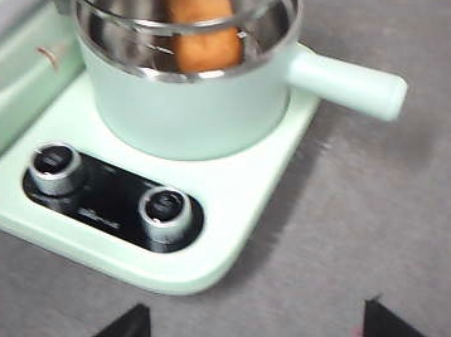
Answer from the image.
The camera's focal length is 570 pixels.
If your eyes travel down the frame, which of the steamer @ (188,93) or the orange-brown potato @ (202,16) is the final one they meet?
the steamer
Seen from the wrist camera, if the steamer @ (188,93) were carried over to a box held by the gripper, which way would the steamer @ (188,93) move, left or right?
right
